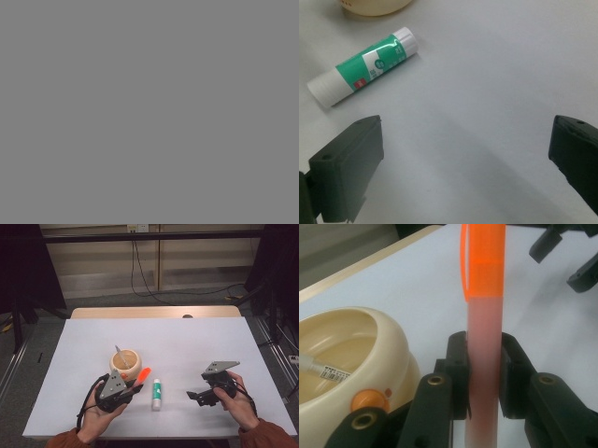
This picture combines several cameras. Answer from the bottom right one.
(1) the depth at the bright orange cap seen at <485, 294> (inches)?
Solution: 2.8 inches
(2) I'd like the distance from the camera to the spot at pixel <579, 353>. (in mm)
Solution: 210 millimetres
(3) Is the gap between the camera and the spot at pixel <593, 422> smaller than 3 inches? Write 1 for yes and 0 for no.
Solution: 1
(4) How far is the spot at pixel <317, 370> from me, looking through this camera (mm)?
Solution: 138 millimetres
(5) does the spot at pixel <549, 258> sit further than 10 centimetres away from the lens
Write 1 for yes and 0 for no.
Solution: 1
